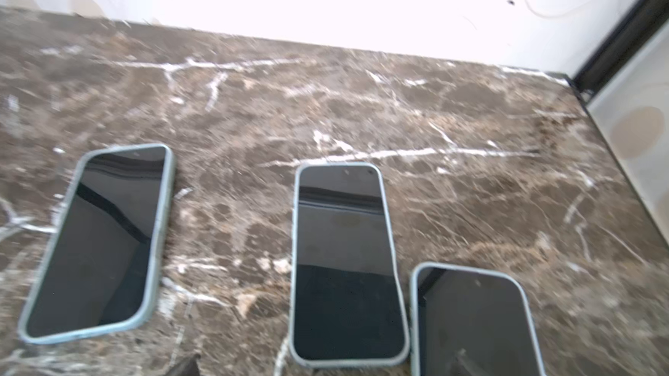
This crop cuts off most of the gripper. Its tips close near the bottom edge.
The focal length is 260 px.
Q1. To get my fingers lined up with the phone case at 143,313, which way and how far do I move sideways?
A. 11.3 cm right
B. 11.3 cm left
A1. B.

Q2. I'd like the distance from the camera to the dark phone at 471,309.
A. 16.6 cm
B. 32.3 cm
A2. A.

Q3. What depth does the camera see the phone case at 143,313 at?
A. 16.3 cm
B. 9.3 cm
A3. A.

Q4. How far to the side of the end effector does the dark phone at 471,309 lie?
A. 9.9 cm right
B. 9.9 cm left
A4. A.

